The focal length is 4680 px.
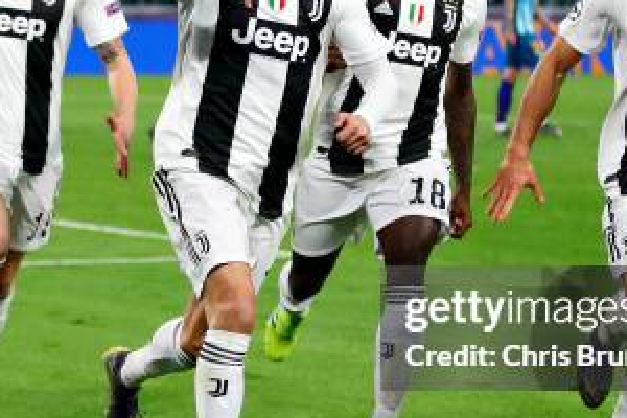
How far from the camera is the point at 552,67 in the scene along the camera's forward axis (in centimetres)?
1657

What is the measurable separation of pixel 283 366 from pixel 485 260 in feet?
26.3

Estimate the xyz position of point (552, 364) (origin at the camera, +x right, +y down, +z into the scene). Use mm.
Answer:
(1110, 722, 21704)

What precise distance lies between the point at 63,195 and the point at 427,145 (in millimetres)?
19481

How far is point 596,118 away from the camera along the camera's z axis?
55251 millimetres

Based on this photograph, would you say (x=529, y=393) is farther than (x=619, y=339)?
Yes

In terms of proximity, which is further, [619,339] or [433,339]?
[433,339]

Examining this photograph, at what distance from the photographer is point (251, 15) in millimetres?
16058

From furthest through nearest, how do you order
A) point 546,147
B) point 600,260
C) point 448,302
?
point 546,147 → point 600,260 → point 448,302

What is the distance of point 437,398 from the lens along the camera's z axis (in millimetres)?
20652

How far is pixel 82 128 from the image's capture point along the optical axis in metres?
51.7

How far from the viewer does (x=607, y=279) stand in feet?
90.5

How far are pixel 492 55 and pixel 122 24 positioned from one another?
5488 centimetres

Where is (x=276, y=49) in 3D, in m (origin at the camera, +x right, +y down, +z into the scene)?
(-0.13, -0.55, 16.14)

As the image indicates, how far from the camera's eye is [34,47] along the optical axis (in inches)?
762

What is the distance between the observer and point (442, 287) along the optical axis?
86.0ft

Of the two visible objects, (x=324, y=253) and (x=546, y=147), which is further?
(x=546, y=147)

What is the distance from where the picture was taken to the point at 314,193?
18907 millimetres

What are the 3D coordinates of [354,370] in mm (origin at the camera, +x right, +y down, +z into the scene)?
(192, 763, 22023)

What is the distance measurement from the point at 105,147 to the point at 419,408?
27.3m

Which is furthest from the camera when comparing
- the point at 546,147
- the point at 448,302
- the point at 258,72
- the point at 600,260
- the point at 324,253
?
the point at 546,147

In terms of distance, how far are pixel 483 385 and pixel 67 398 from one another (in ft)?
6.37

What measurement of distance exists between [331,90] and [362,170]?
2.35ft
